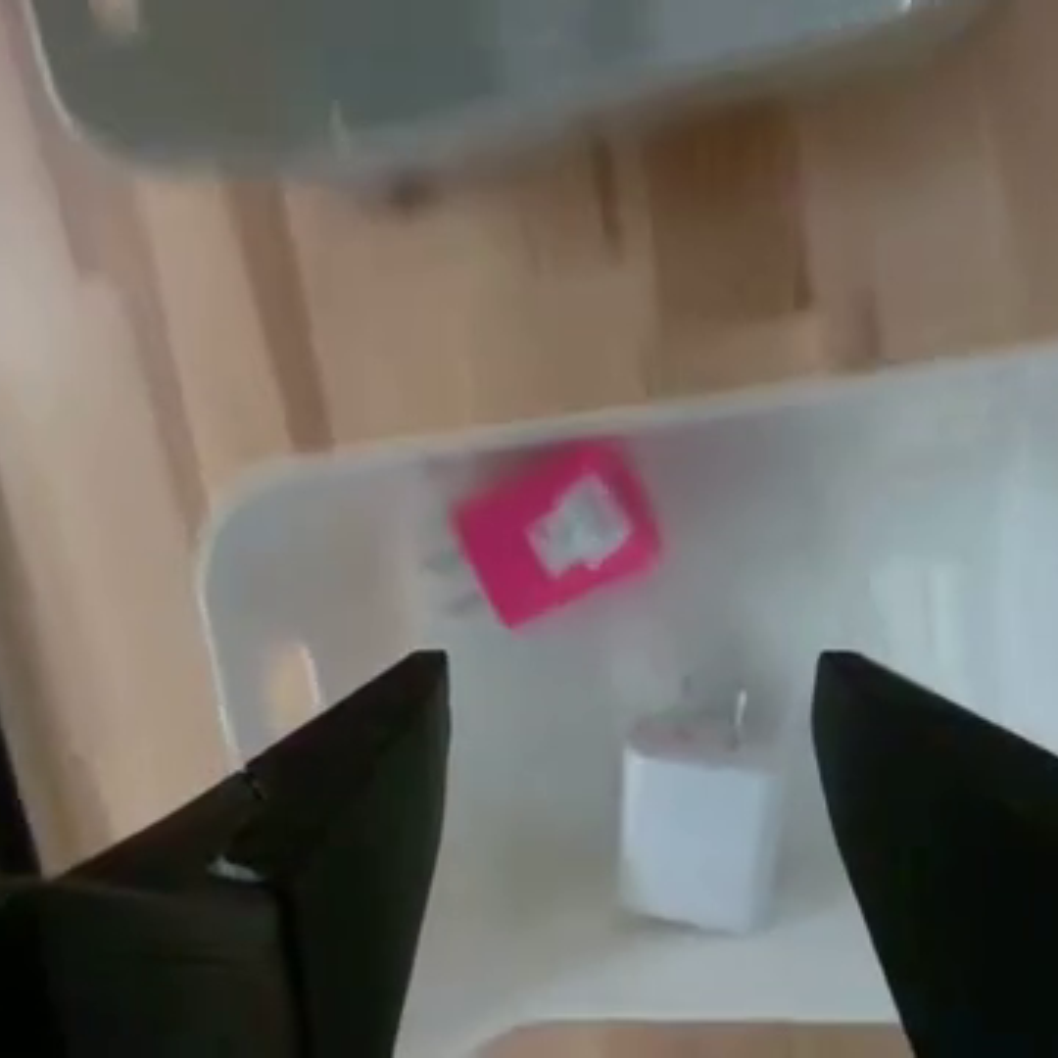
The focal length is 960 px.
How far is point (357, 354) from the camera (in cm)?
26.1
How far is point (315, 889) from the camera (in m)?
0.06
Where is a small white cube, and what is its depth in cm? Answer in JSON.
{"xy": [703, 830], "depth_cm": 22.9}
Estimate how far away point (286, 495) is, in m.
0.27
